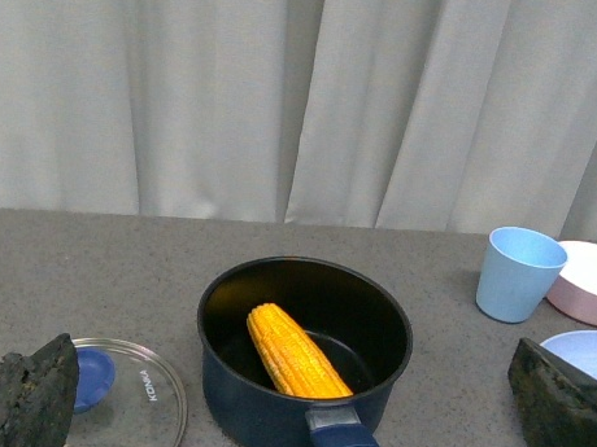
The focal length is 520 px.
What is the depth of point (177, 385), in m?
0.45
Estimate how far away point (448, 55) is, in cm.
56.8
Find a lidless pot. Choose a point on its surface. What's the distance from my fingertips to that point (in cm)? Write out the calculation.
Where the fingertips would meet: at (294, 353), depth ≈ 10.2 cm
Lidless pot: at (360, 325), depth ≈ 47.5 cm
Forward = object depth - fingertip depth = 47.5 - 10.2 = 37.3 cm
Right of the fingertips ≈ 9.8 cm
Down from the fingertips ≈ 4.2 cm
Straight-line distance = √(forward² + right² + down²) = √(37.3² + 9.8² + 4.2²) = 38.8 cm
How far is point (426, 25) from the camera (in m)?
0.58
